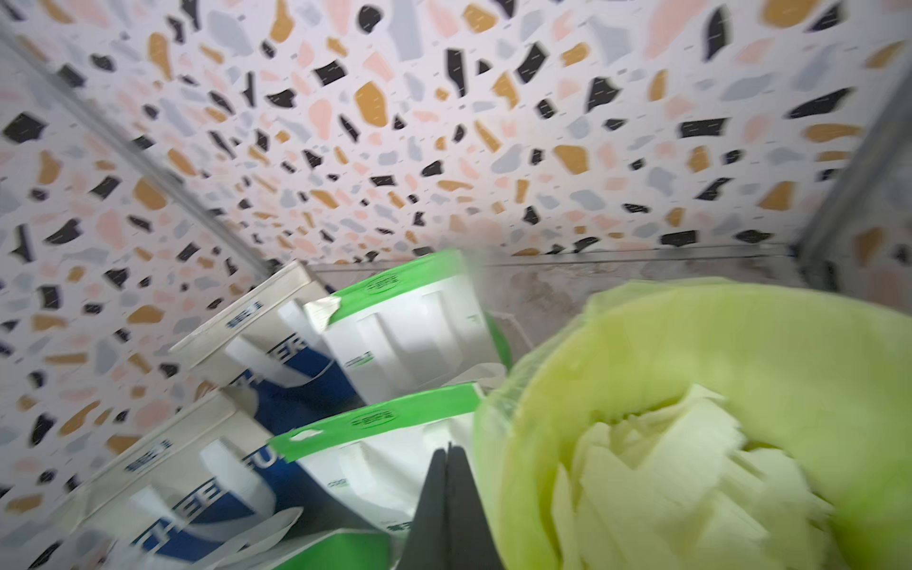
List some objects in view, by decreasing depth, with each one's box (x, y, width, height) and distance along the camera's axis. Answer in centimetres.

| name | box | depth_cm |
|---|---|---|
| blue and white bag | [171, 261, 185, 173] | 47.6 |
| blue and white bag | [52, 390, 283, 180] | 38.2 |
| green and white bag | [286, 250, 226, 154] | 38.2 |
| white paper piece | [304, 295, 37, 39] | 36.7 |
| white paper piece | [570, 422, 41, 82] | 28.8 |
| green and white bag | [269, 383, 214, 154] | 28.8 |
| white paper piece | [581, 446, 102, 124] | 27.1 |
| white paper piece | [637, 399, 109, 112] | 27.0 |
| white paper piece | [741, 448, 82, 122] | 26.4 |
| white paper piece | [551, 463, 32, 107] | 23.9 |
| white paper piece | [688, 493, 96, 77] | 23.7 |
| yellow-green plastic bag | [475, 278, 437, 292] | 20.3 |

